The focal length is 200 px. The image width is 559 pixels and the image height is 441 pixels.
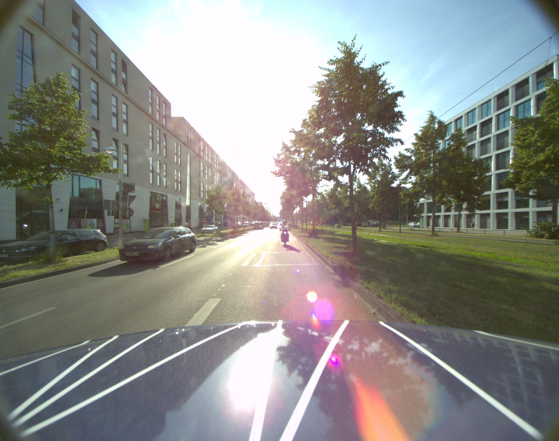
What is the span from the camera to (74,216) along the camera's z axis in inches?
830

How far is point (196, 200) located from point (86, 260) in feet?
145

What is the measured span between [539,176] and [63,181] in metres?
33.5

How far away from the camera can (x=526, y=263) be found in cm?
727

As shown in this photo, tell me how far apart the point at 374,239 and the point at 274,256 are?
10194 millimetres

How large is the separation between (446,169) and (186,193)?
4568cm

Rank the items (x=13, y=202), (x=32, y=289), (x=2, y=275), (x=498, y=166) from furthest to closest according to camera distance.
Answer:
(x=498, y=166) > (x=13, y=202) > (x=2, y=275) > (x=32, y=289)

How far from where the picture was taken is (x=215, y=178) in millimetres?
64625

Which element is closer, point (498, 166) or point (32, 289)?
point (32, 289)

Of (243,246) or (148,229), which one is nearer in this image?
(243,246)

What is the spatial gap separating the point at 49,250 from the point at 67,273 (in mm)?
4144

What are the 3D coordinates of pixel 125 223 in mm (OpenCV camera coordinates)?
(-21953, 153, 27764)

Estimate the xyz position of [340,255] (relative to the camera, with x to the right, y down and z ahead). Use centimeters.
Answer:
(251, 139, 825)

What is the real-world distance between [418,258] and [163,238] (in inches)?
473

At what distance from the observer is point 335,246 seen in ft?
37.6

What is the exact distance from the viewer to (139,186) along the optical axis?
30377 mm

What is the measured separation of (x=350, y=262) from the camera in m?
6.99

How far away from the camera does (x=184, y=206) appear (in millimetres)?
44455

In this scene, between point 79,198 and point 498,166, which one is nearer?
point 79,198

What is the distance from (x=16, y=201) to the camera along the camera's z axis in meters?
16.2

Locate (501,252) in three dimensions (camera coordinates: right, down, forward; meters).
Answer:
(11.16, 1.48, 9.91)

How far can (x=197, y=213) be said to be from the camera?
167 ft

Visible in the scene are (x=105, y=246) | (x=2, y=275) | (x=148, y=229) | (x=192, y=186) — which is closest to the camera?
(x=2, y=275)
